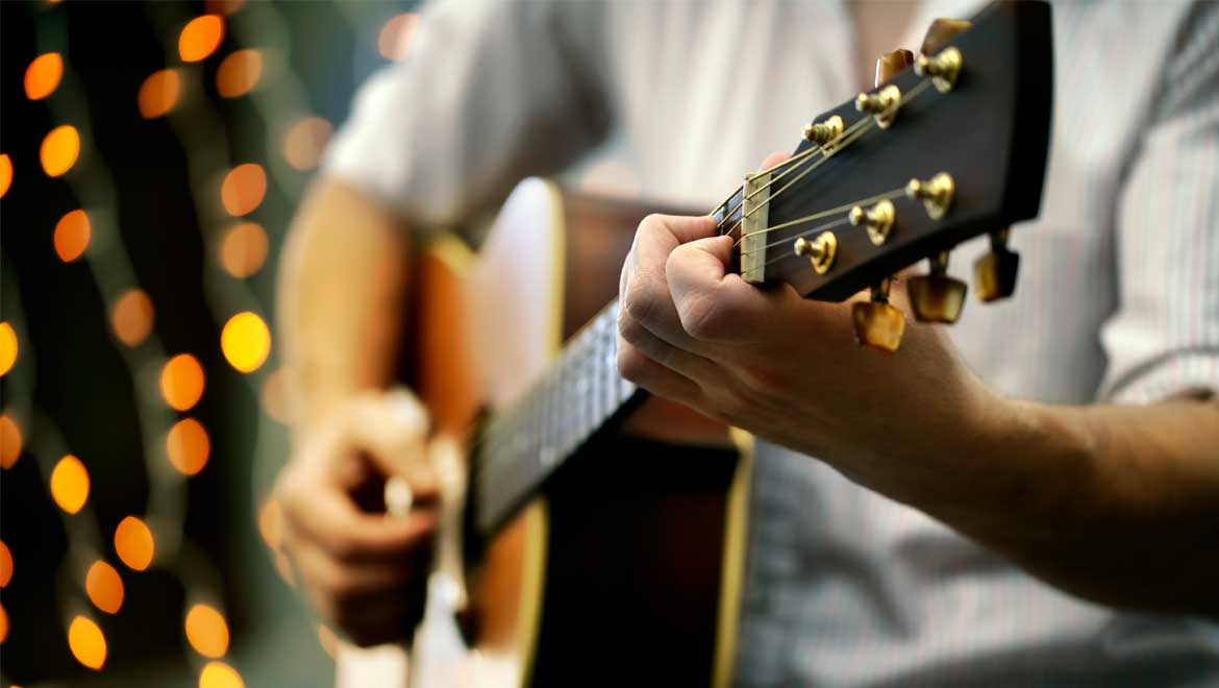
Q: The guitar neck closer than 20 inches to the lens?
a. Yes b. No
A: b
Q: Give me the depth of the gold tuning peg near (877, 321).
a. 48.7 inches b. 24.7 inches c. 6.4 inches d. 12.5 inches
A: b
Q: distance camera pixel (409, 537)
a. 9.5 inches b. 97.6 inches c. 44.8 inches d. 20.6 inches
A: c
Q: What's the distance to pixel (729, 507) from the camera position?
a. 81.0 inches b. 39.1 inches
A: b
Q: What's the depth of pixel (826, 64) in this frame?
a. 72.1 inches b. 43.5 inches
A: b
Q: Estimate depth: pixel (657, 529).
a. 67.8 inches b. 39.1 inches c. 22.5 inches d. 117.8 inches
A: b
